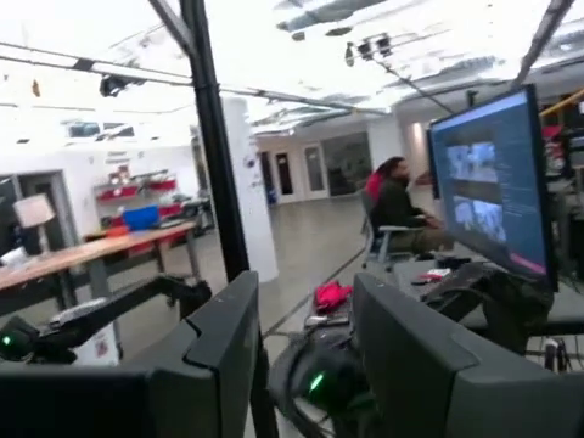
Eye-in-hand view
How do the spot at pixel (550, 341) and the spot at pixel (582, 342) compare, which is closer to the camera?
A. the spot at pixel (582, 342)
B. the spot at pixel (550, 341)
B.
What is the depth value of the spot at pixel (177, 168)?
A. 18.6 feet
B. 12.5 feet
A.
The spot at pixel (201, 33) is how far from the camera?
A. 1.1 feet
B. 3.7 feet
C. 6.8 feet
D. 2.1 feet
D.
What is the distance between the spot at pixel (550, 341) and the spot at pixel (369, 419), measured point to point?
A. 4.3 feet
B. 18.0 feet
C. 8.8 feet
A.
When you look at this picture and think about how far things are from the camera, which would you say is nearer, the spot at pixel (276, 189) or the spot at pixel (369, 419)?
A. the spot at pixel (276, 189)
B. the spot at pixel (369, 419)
B.
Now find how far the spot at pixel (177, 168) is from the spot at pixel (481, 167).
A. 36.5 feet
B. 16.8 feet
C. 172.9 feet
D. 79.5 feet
B.
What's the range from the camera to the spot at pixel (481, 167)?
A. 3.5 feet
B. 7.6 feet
A.
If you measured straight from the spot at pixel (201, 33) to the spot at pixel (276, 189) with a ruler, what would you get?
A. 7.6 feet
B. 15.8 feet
B.
